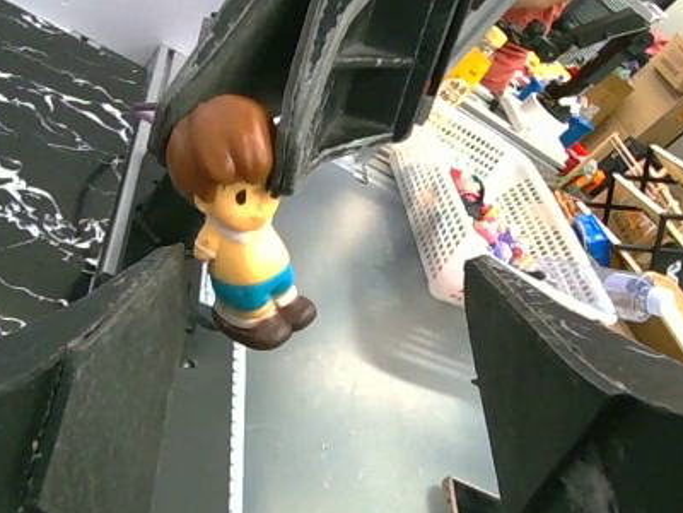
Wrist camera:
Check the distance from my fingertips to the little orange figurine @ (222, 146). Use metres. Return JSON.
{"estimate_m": 0.041}
